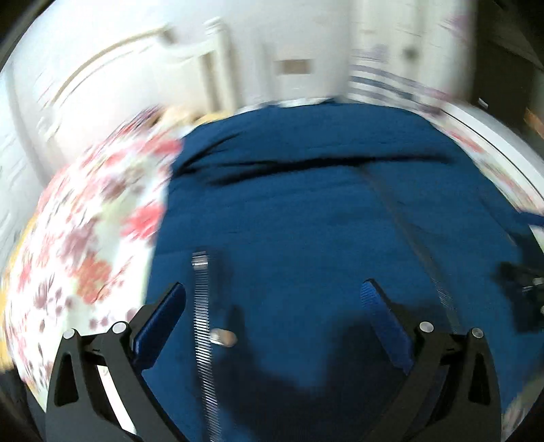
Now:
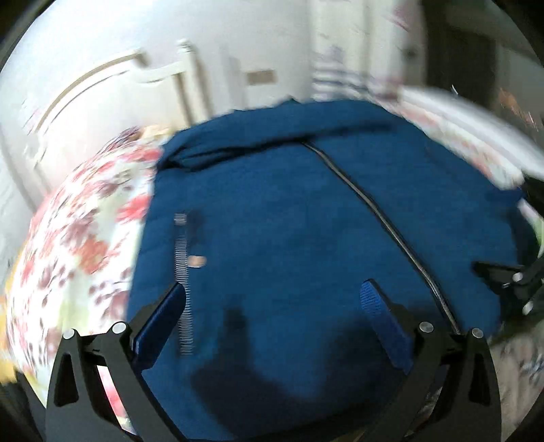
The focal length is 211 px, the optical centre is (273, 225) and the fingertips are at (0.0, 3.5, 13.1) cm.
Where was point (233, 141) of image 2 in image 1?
[265, 153]
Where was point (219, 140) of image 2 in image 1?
[249, 150]
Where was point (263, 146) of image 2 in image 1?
[300, 164]
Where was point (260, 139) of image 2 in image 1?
[298, 156]
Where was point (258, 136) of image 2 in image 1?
[296, 151]
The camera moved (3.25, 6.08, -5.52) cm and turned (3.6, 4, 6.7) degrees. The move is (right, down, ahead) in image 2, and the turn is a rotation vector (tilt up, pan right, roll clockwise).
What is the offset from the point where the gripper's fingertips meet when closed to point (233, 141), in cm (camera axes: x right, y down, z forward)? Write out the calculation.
Match in image 1: (265, 153)
Lens distortion: too large to triangulate
Estimated depth ≈ 31.3 cm
Right of the camera ≈ -6.3 cm
Down from the camera ≈ -13.4 cm
Offset = (right, down, depth) - fingertips = (-6.3, -13.4, 31.3) - (0.0, 3.5, 13.1) = (-6.3, -16.9, 18.2) cm
Would the fingertips close on that exact spot? no
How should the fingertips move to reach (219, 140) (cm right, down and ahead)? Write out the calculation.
Match in image 1: (249, 150)
Lens distortion: too large to triangulate
Estimated depth ≈ 31.3 cm
Right of the camera ≈ -8.7 cm
Down from the camera ≈ -13.7 cm
Offset = (right, down, depth) - fingertips = (-8.7, -13.7, 31.3) - (0.0, 3.5, 13.1) = (-8.7, -17.2, 18.2) cm
Would the fingertips close on that exact spot? no
